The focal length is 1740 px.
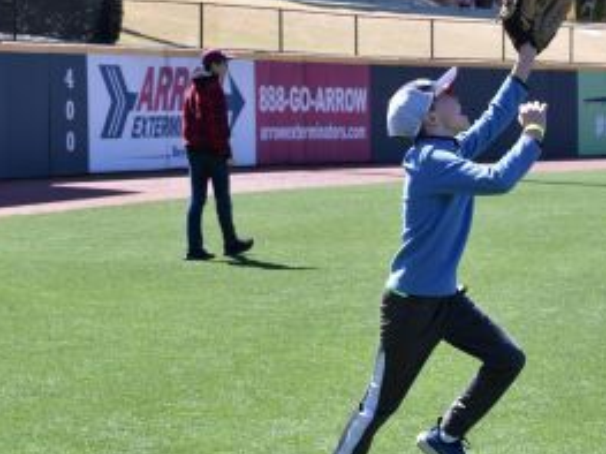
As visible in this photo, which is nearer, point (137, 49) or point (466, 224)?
point (466, 224)

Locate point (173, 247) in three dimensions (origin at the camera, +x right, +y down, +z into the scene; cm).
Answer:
(-139, 22, 1908)

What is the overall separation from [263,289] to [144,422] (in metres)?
5.88

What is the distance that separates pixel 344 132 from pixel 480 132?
30942mm

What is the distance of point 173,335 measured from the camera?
41.1 ft

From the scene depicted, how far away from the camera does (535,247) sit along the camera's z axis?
752 inches

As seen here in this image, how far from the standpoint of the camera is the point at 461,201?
6983mm

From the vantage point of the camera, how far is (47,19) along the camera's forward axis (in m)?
34.5

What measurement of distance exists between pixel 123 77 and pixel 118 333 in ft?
69.7

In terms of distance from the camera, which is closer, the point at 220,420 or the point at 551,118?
the point at 220,420

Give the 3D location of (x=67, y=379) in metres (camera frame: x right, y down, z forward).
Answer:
(-1.42, 0.92, 10.78)

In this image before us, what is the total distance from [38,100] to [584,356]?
21558 mm

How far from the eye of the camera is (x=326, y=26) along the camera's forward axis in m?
47.8

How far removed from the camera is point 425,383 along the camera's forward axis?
1067cm

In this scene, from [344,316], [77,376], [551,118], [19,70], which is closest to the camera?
[77,376]

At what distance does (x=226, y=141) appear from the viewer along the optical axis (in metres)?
17.6

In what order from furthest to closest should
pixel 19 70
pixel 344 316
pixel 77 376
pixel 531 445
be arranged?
1. pixel 19 70
2. pixel 344 316
3. pixel 77 376
4. pixel 531 445

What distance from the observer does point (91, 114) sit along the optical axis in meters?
32.8

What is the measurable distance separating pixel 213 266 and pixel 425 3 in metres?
50.4

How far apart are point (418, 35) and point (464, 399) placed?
43332mm

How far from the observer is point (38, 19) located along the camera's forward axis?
34277mm

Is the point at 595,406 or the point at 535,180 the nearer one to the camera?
the point at 595,406

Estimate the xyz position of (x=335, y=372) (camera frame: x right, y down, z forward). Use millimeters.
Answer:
(204, 912, 11007)
